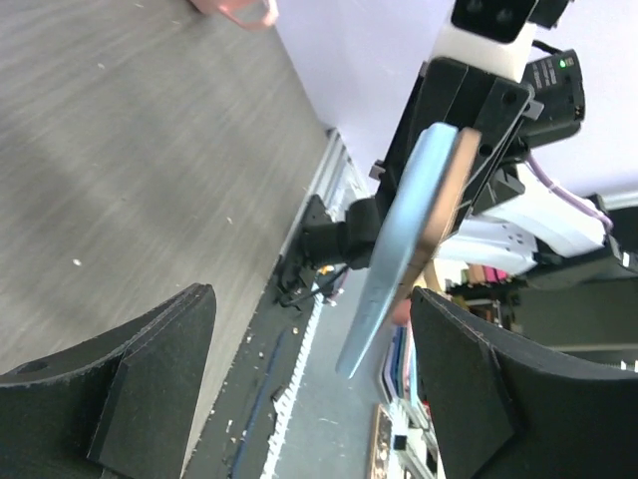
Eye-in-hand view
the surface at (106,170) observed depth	32 centimetres.
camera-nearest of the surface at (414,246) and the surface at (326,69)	The surface at (414,246).
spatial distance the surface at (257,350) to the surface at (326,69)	51 centimetres.
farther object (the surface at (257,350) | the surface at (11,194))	The surface at (257,350).
